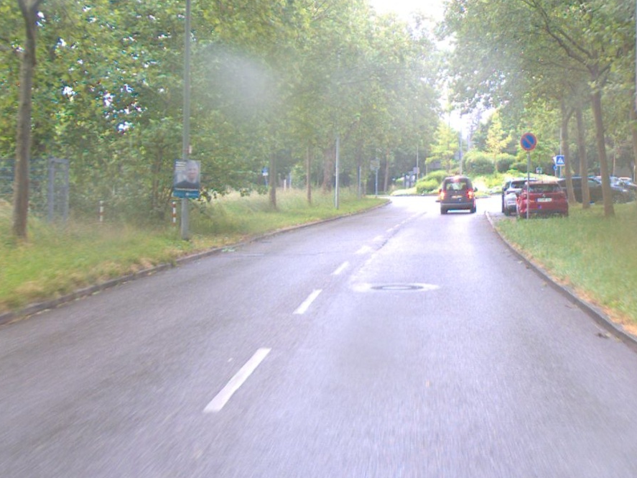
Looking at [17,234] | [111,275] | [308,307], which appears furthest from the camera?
[17,234]

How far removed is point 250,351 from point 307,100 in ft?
130

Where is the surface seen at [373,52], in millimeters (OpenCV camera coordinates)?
(2494, -7998, 52102)

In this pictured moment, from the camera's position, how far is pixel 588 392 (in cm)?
843

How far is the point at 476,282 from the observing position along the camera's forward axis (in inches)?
690

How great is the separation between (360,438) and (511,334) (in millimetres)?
4933

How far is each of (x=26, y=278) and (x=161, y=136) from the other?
15288 mm

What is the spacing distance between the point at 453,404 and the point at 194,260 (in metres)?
17.0

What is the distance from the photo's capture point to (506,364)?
9.91 meters

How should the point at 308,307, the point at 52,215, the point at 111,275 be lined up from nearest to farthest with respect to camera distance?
1. the point at 308,307
2. the point at 111,275
3. the point at 52,215

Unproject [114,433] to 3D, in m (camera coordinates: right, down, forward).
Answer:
(-1.26, 1.15, 7.46)

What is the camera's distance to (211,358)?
34.5 feet

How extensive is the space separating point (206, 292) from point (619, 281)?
5.94 metres

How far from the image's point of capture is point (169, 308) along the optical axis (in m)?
15.2

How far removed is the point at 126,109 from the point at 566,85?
23.9 metres

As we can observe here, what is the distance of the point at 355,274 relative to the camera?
761 inches

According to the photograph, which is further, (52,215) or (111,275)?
(52,215)

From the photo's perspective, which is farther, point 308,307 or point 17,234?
point 17,234

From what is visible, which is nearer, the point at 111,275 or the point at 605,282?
the point at 605,282

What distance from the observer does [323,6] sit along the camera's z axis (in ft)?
175

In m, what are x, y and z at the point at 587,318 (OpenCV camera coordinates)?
(3.00, 0.85, 12.80)

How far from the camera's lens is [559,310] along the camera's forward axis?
13.7m

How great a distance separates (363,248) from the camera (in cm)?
2702
